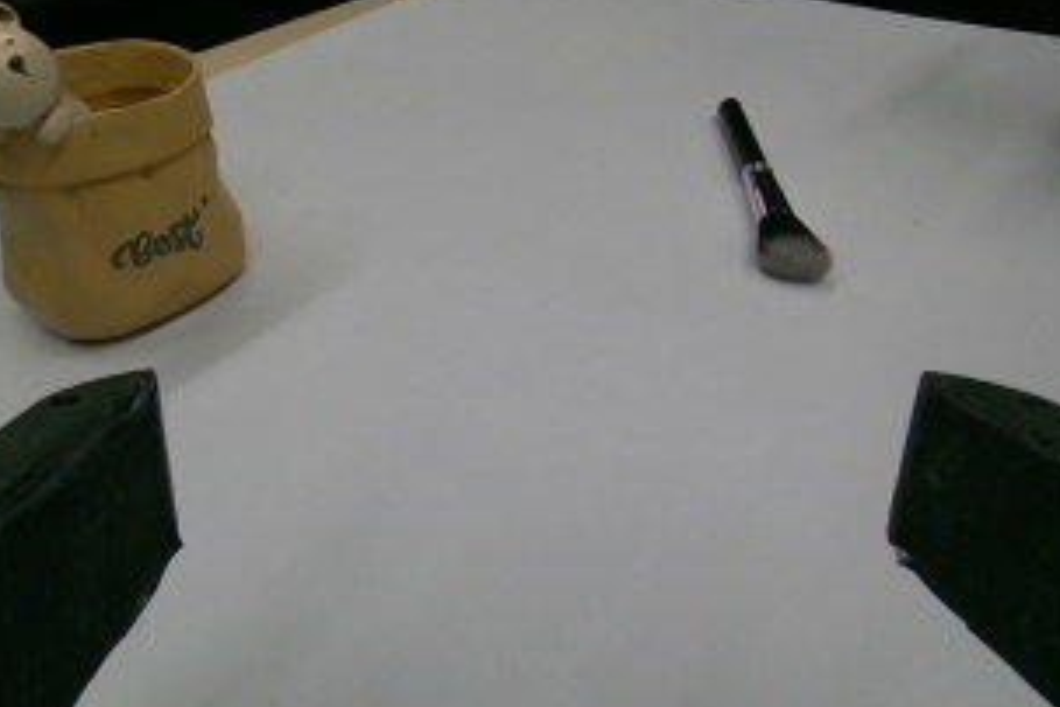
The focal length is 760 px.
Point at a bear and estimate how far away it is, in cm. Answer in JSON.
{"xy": [1, 64], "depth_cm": 20.0}
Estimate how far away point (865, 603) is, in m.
0.19
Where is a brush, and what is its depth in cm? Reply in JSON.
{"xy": [767, 190], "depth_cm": 31.6}
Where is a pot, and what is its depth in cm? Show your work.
Location: (113, 190)
Endpoints: (41, 38), (167, 320)
Span in the image = √((167 - 41)² + (320 - 38)²) = 309 px
Actual span ≈ 9.3 cm
Depth = focal length · actual span / span in the image = 760 · 9.3 / 309 = 22.9 cm
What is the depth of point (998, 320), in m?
0.27
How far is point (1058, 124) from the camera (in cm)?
39.0
